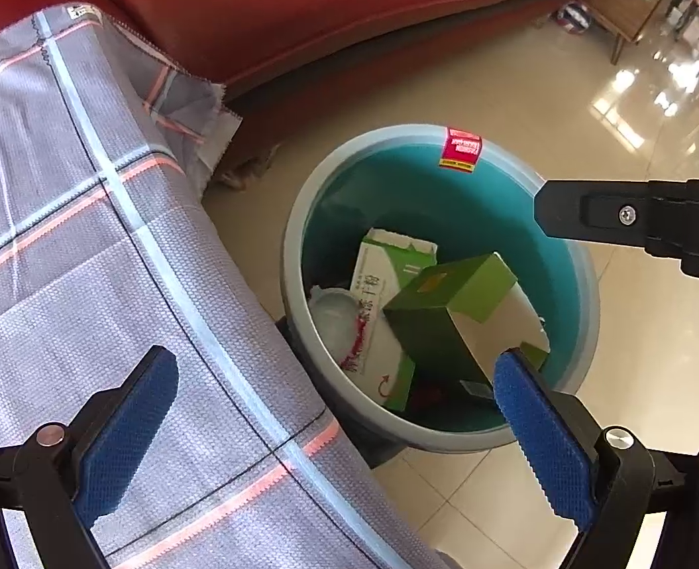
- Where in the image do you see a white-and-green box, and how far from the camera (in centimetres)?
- [385, 275], 36.3 cm
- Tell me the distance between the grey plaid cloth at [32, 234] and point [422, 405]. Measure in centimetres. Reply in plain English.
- About 31.8 cm.
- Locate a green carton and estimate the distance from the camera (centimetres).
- [449, 305], 25.7 cm
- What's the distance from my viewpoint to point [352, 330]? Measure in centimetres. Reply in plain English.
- Point [352, 330] sits about 35.4 cm away.
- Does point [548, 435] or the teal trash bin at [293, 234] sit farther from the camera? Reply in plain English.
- The farther one is the teal trash bin at [293, 234].
